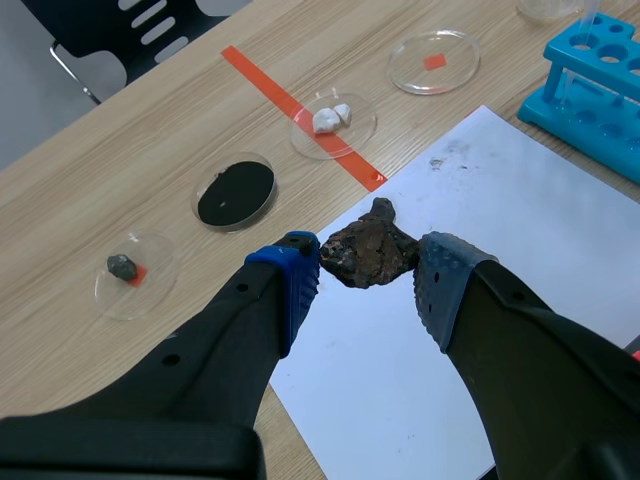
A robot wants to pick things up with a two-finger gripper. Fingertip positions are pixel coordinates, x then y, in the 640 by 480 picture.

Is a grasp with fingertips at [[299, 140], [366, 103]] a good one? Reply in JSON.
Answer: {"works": true}

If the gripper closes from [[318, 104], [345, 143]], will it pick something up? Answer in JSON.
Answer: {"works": true}

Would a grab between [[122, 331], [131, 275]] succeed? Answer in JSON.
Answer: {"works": false, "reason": "finger_hits_object"}

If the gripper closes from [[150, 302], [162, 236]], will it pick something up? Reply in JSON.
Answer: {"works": false, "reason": "misses"}

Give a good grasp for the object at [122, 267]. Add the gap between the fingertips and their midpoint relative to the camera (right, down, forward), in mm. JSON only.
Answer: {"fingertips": [[114, 289], [142, 253]], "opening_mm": 42, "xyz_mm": [-184, 22, 368]}

